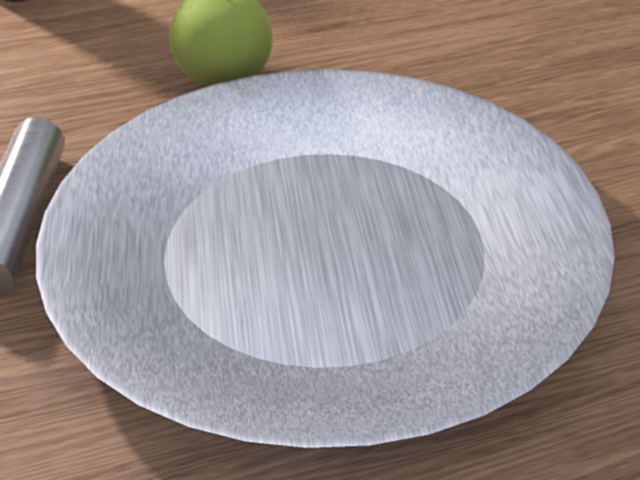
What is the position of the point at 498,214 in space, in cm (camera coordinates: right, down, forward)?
(8.8, -1.3, 50.0)

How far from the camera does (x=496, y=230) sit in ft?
1.616

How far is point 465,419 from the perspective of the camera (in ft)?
1.260

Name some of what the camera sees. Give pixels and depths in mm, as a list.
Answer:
- plate (324, 258): 482 mm

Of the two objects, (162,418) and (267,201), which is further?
(267,201)

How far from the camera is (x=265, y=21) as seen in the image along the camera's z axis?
0.583 metres

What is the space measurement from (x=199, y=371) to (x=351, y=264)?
98mm

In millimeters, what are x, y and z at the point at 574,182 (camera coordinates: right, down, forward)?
(125, -28, 496)

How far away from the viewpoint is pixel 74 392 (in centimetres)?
42.6

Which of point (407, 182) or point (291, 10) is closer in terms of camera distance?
point (407, 182)

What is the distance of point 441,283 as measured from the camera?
1.536 feet

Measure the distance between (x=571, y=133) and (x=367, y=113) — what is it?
0.377ft

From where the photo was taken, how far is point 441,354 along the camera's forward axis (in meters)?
0.430

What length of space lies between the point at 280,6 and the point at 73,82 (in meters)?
0.154

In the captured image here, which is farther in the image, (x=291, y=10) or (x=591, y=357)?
(x=291, y=10)

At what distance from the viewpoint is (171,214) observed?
1.663 ft

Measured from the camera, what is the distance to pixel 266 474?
394 millimetres

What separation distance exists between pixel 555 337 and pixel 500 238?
0.080m
